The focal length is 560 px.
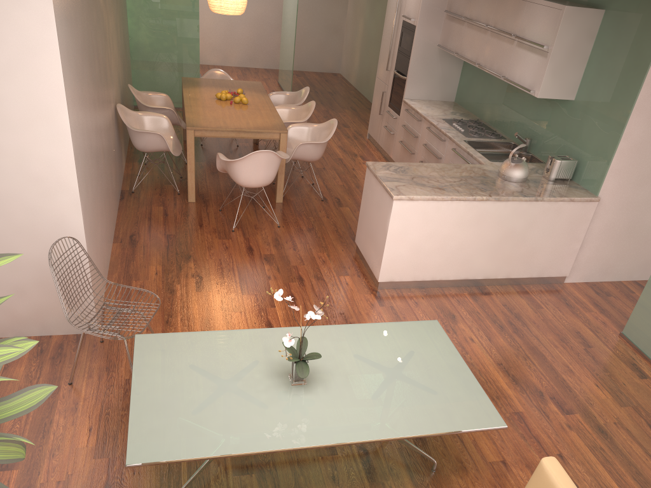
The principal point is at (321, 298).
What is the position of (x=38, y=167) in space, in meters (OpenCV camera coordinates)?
(-1.67, -0.77, 3.30)

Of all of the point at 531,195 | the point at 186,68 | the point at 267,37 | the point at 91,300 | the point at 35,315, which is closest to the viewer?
the point at 91,300

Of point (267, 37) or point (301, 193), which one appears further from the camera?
point (267, 37)

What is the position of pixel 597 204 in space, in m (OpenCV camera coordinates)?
(2.43, -0.82, 4.93)

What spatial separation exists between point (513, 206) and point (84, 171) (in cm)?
335

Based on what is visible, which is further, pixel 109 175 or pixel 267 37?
pixel 267 37

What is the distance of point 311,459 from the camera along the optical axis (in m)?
3.28

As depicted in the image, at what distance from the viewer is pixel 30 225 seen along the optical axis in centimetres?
349

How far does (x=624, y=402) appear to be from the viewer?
402cm

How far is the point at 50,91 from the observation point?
10.2 ft

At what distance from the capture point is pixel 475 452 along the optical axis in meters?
3.47

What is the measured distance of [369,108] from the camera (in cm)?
1011

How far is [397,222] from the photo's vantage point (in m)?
4.58

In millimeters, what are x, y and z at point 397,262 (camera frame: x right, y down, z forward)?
(647, -306, 4799)

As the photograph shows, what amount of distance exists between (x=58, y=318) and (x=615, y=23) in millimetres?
4951

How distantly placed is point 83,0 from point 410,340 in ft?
10.6

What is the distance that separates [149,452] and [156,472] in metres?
0.66

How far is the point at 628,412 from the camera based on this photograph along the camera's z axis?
3.93 m

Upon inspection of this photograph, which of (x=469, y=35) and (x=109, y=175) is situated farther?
(x=469, y=35)

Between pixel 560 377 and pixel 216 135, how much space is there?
393cm

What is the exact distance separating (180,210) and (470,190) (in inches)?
116

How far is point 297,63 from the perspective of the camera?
12015 millimetres

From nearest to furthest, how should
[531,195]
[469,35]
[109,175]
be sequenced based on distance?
[531,195] < [109,175] < [469,35]
